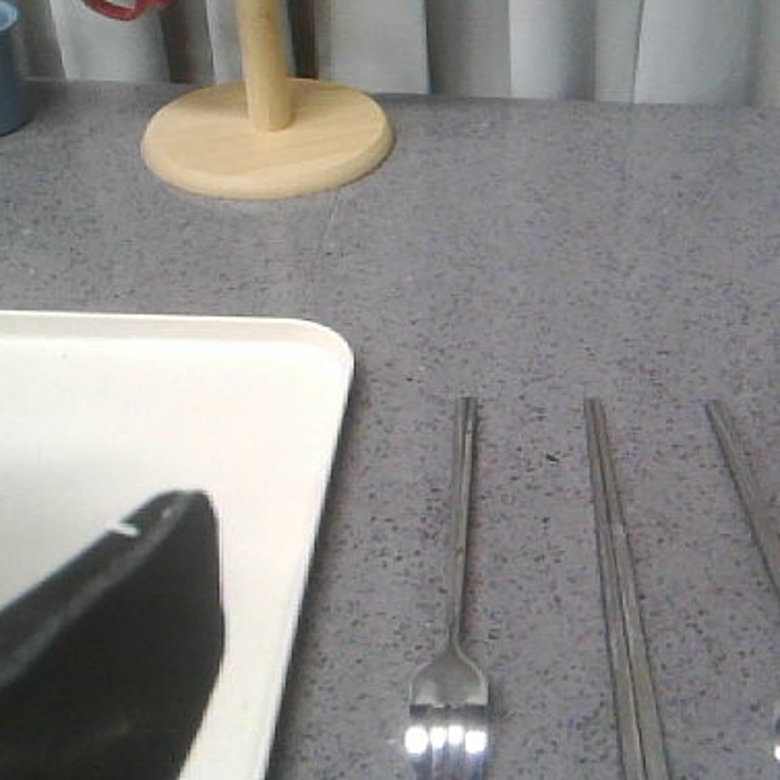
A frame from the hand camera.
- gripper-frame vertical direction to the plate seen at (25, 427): down
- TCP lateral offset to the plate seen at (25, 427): left 21.0 centimeters
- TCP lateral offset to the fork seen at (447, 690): left 3.0 centimeters
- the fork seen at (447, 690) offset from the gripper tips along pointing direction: 16.4 centimeters
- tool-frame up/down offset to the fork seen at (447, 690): down 16.9 centimeters
